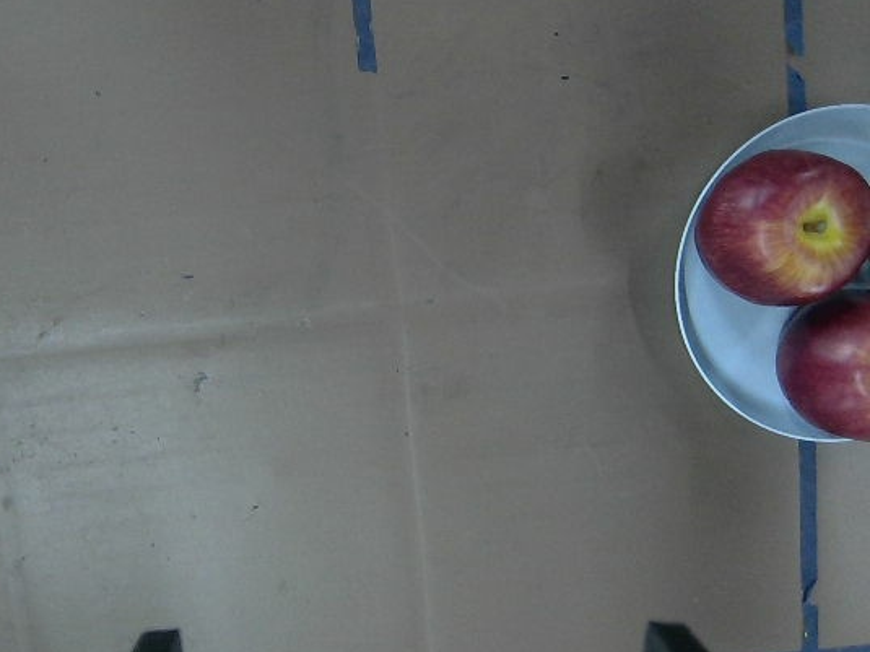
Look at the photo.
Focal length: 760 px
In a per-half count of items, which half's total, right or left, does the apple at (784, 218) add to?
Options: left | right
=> right
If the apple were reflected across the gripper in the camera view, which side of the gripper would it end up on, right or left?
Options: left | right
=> left
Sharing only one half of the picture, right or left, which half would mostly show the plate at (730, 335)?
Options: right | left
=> right
